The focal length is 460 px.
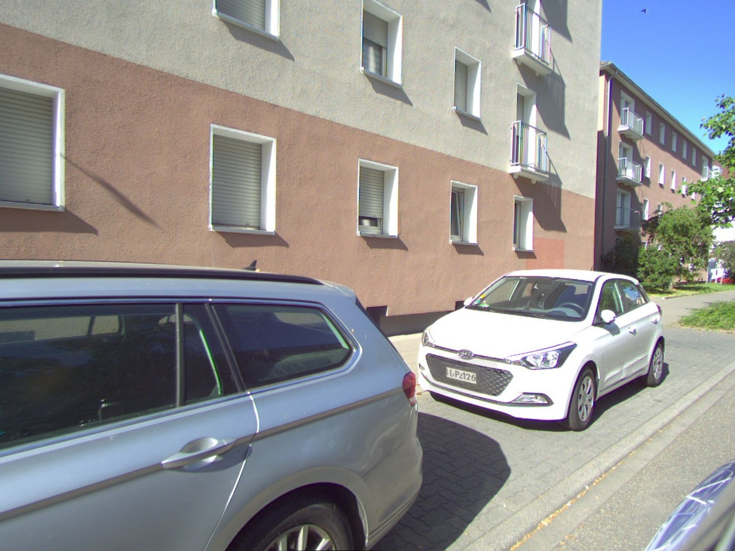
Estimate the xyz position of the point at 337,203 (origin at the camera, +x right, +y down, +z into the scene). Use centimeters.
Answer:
(-52, -119, 779)

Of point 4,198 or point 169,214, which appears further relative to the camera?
point 169,214

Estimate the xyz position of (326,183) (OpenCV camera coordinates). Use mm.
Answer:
(-697, -1481, 7600)

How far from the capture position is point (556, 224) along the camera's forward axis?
45.2 feet

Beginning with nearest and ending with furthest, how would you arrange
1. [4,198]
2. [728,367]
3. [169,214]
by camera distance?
1. [4,198]
2. [169,214]
3. [728,367]

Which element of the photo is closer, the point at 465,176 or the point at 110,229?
the point at 110,229

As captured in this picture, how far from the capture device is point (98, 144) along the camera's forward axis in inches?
202

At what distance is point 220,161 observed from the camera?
21.6 feet

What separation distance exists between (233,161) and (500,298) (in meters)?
4.25

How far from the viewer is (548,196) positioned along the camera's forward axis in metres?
13.3

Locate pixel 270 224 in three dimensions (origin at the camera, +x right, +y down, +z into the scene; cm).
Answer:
(-150, -76, 697)

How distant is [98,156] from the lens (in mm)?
5125

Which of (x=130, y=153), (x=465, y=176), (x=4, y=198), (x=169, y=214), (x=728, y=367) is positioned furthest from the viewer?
(x=465, y=176)

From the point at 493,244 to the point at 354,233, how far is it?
469 centimetres

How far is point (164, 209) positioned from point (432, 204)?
18.4ft

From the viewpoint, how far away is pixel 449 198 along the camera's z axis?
1004cm

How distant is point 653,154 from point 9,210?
36713mm

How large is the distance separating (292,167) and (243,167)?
0.76 m

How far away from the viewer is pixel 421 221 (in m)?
9.41

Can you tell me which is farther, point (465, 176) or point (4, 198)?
point (465, 176)

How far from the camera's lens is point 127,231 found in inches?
212

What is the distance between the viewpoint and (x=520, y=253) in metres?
12.4

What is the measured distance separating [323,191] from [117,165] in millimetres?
3231
